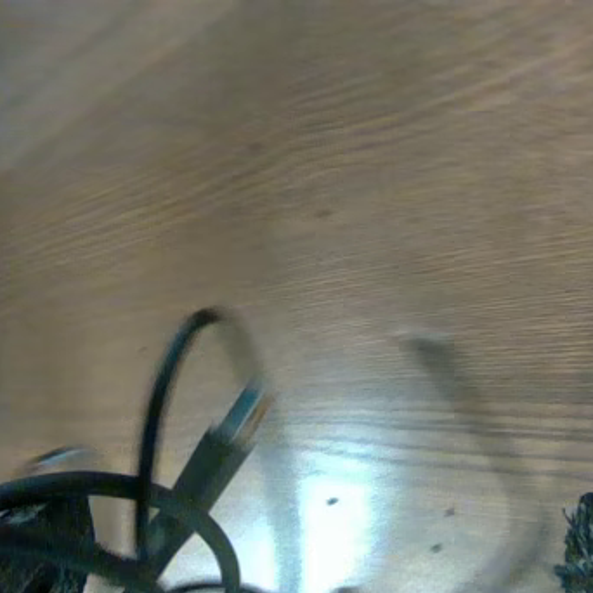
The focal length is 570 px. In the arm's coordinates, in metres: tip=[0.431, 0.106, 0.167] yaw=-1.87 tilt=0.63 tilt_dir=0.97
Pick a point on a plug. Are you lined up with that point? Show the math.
Plug: pixel (236, 430)
Going straight down, the gripper lands at: (585, 306)
Error right in the picture: about -0.219 m
Error up in the picture: about -0.123 m
Picture right, in the arm's axes = (cos(yaw), sin(yaw)) = (cos(-1.87), sin(-1.87)) = (-0.295, -0.956)
Picture up, in the arm's axes = (-sin(yaw), cos(yaw)) = (0.956, -0.295)
Move = error right * picture right + error up * picture up = -0.219 * (-0.295, -0.956) + (-0.123) * (0.956, -0.295) = (-0.053, 0.246) m
Goal = tip + move = (0.431, 0.106) + (-0.053, 0.246) = (0.378, 0.352) m
Length of the move = sqrt((-0.053)^2 + 0.246^2) = 0.252 m
Lined up (within 0.02 m)? 0.252 >= 0.02, so no
